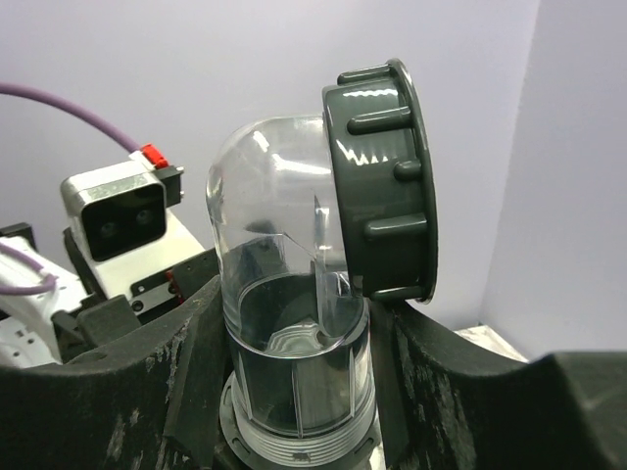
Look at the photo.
deeper object, the surface at [61, 328] vs the surface at [153, 257]	The surface at [61, 328].
deeper object, the surface at [500, 115] vs the surface at [395, 379]	The surface at [500, 115].
deeper object, the surface at [455, 213] vs the surface at [444, 389]	The surface at [455, 213].
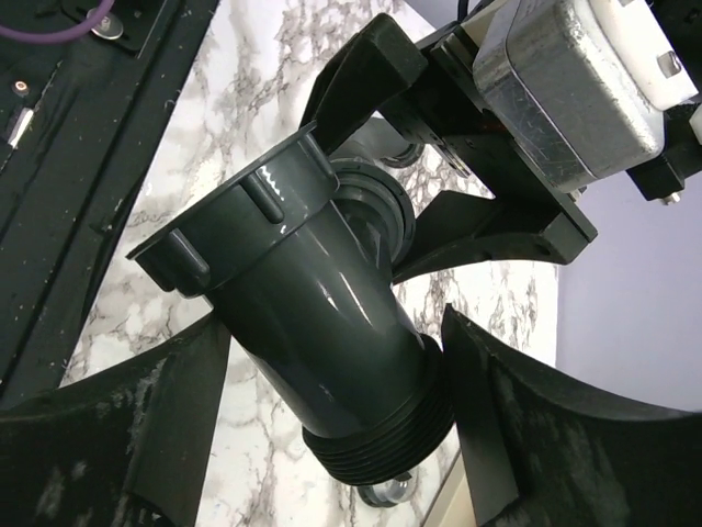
deeper object, the surface at [533, 133] vs the surface at [289, 352]	The surface at [289, 352].
deeper object, the surface at [371, 269] vs the surface at [110, 289]	The surface at [110, 289].
deeper object, the surface at [462, 334] vs the surface at [103, 174]	The surface at [103, 174].
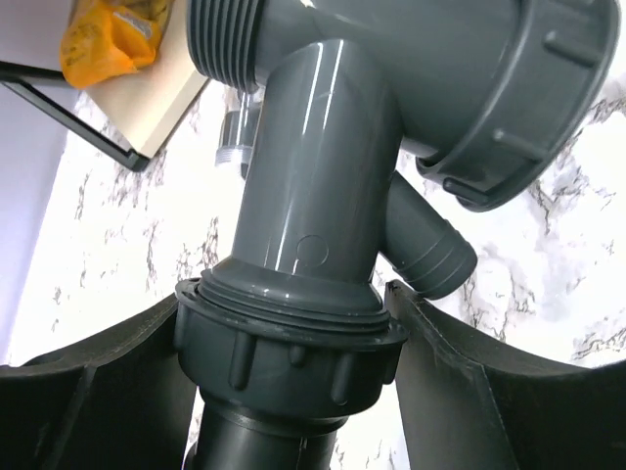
deeper object, the surface at [467, 223] vs the surface at [120, 426]	The surface at [467, 223].
deeper object, the surface at [328, 75] vs the surface at [52, 398]	The surface at [328, 75].
